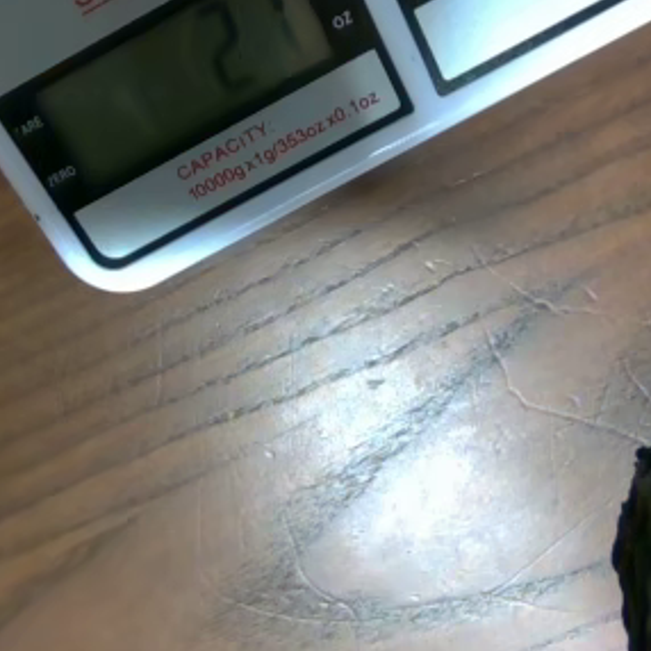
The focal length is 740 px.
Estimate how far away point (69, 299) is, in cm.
16.4
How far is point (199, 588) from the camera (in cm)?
18.2
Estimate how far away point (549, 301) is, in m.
0.168
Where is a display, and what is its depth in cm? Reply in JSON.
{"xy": [133, 103], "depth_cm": 13.6}
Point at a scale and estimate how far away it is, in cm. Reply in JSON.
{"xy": [215, 14], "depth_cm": 13.2}
